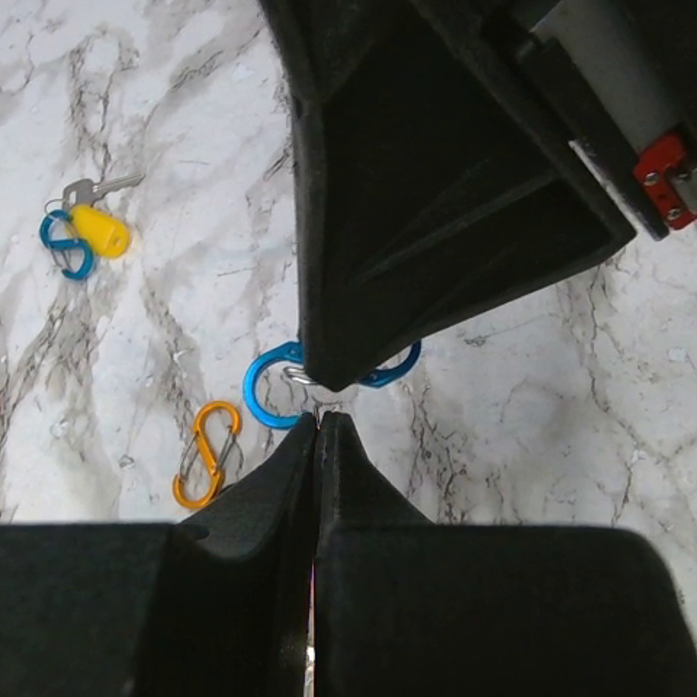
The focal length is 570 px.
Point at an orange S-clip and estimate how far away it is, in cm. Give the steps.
Pixel: (214, 461)
Edges: (189, 507), (225, 403)
Size in pixels = sqrt((225 - 189)^2 + (507 - 403)^2) = 110 px
True size: about 5.1 cm
Depth = focal length * true size / size in pixels = 570 * 5.1 / 110 = 26.4 cm
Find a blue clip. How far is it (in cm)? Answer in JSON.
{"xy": [58, 246], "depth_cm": 32.6}
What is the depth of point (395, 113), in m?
0.10
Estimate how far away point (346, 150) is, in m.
0.10
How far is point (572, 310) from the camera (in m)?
0.26
